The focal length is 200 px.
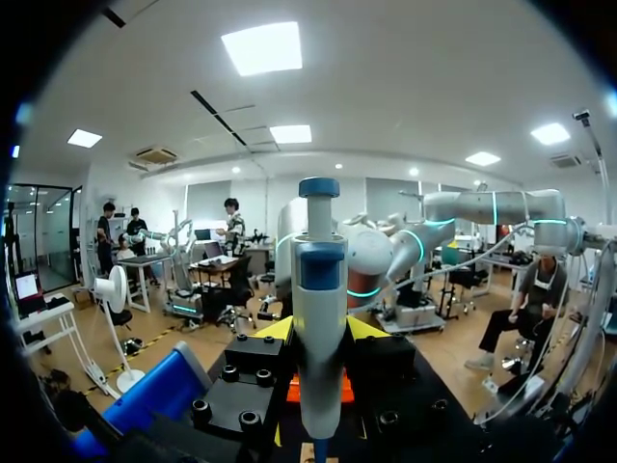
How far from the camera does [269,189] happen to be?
5202 mm

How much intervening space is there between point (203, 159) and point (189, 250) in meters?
2.080

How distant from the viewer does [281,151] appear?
3.595m

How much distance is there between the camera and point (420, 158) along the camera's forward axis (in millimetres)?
3577

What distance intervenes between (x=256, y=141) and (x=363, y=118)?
5.921 feet

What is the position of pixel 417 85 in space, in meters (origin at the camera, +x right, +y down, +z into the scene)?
(1.004, -1.569, 1.426)

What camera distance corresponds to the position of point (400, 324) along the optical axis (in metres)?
1.993

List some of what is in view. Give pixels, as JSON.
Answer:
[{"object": "pipette", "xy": [320, 281]}]

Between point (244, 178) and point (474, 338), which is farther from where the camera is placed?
point (244, 178)

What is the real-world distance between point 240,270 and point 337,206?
134.21 inches

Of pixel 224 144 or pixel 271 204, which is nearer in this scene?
pixel 224 144

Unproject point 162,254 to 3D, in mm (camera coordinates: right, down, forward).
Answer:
(-2527, 208, 2624)

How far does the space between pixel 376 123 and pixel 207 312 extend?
342.4 centimetres

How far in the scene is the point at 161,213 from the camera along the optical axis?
4439 millimetres

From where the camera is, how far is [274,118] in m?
2.329

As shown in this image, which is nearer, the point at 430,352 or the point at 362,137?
the point at 430,352

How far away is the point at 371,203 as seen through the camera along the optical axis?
17.285 feet

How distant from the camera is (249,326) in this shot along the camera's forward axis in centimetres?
219.8
